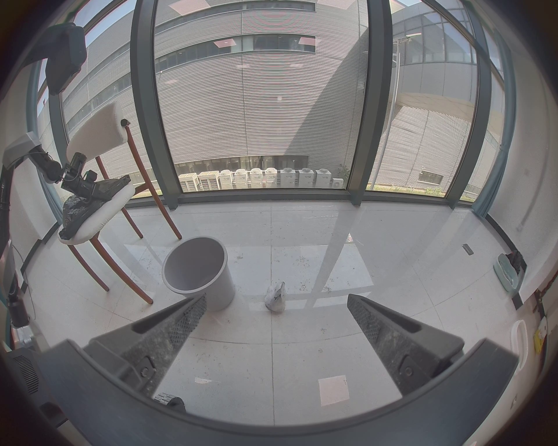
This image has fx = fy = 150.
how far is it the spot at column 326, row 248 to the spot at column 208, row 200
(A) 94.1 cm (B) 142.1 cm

(A)

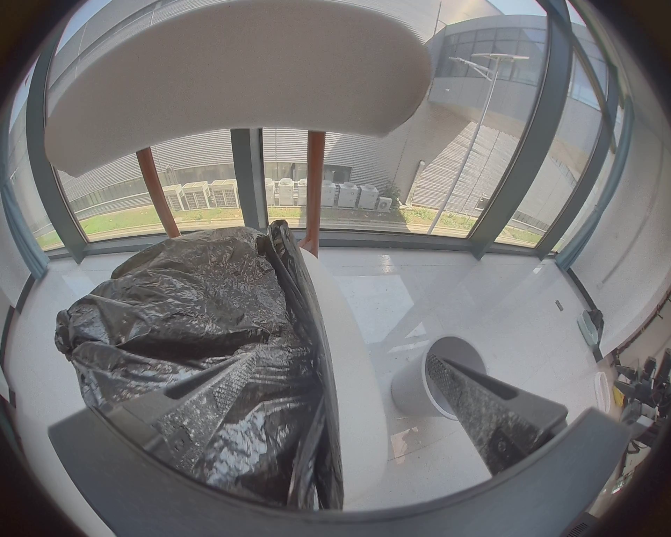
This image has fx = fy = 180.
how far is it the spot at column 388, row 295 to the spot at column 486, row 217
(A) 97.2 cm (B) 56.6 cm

(A)

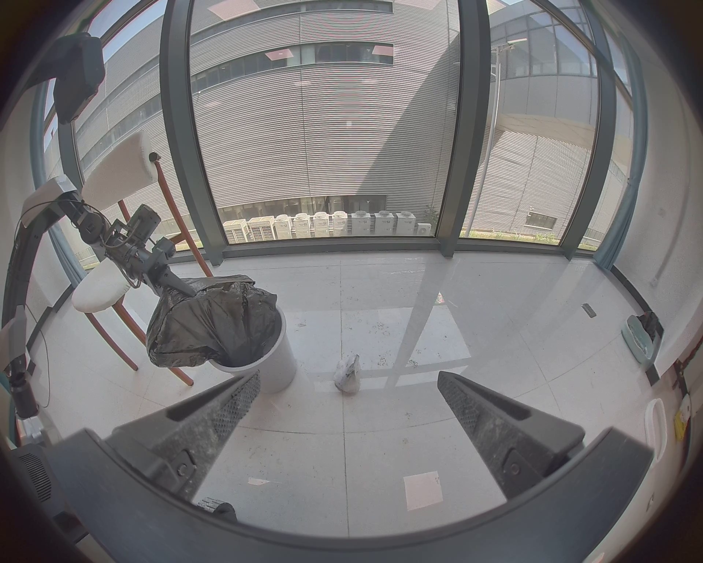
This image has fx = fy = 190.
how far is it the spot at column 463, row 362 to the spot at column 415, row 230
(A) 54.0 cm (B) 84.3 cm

(B)

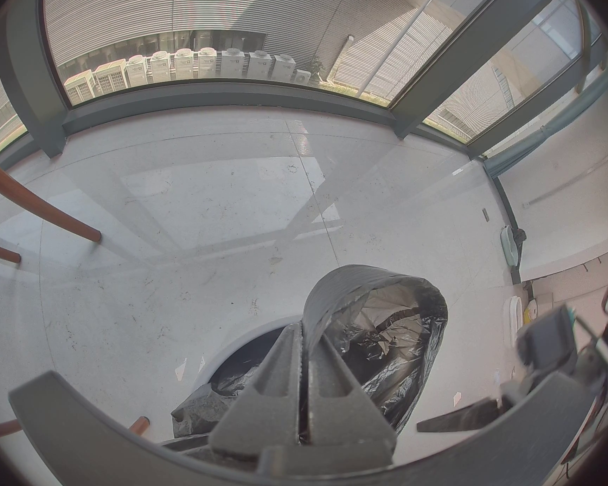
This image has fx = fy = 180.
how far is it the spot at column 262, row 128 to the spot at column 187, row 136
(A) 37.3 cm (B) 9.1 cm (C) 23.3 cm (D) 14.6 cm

(C)

